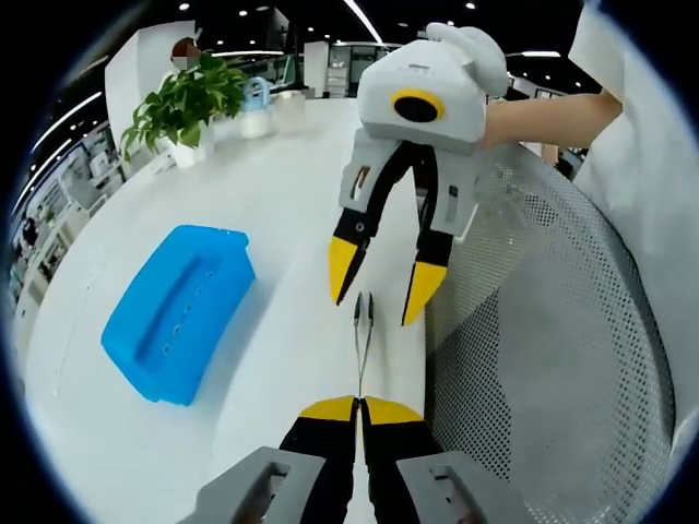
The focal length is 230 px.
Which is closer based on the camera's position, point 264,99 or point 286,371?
point 286,371

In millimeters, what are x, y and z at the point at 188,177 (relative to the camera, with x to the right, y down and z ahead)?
(-435, -269, 408)

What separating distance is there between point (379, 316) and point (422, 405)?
88 mm

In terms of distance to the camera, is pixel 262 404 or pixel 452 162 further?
pixel 262 404

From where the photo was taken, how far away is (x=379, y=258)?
253mm

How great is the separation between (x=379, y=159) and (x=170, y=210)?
0.43 metres

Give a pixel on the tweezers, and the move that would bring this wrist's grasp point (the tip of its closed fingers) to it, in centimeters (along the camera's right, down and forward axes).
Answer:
[357, 316], offset (-0.7, -3.0, 8.9)

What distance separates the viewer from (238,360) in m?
0.17

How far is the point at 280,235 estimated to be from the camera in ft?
0.89

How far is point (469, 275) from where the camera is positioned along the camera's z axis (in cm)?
24.0

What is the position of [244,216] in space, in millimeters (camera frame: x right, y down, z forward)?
(-173, -100, 296)

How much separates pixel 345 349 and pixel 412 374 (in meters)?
0.06

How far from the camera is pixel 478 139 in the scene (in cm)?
10.1

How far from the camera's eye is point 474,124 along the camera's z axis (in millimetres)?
92

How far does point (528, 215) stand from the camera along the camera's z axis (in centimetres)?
17.6

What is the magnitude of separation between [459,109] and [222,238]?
22.7cm

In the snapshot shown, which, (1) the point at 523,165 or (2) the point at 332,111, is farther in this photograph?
(2) the point at 332,111

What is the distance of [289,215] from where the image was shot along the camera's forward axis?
297 millimetres
